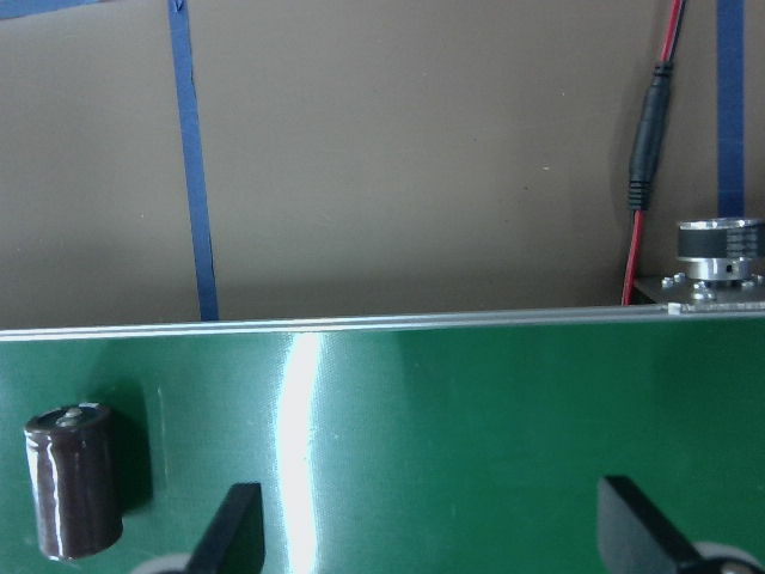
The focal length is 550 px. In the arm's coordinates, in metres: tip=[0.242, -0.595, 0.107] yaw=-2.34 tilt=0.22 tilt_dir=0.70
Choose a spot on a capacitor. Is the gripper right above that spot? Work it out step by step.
Capacitor: at (75, 482)
Spot straight below the gripper: (444, 439)
Error right in the image ≈ -0.142 m
Error up in the image ≈ -0.019 m
Image right, in the arm's axes = (cos(yaw), sin(yaw)) = (cos(-2.34), sin(-2.34)) = (-0.696, -0.718)
Image up, in the arm's axes = (-sin(yaw), cos(yaw)) = (0.718, -0.696)
Move = error right × image right + error up × image up = -0.142 × (-0.696, -0.718) + (-0.019) × (0.718, -0.696) = (0.085, 0.115) m
Goal = tip + move = (0.242, -0.595) + (0.085, 0.115) = (0.327, -0.480) m
Distance to move = √(0.085² + 0.115²) = 0.143 m
Lined up (within 0.02 m)? 0.143 ≥ 0.02, so no
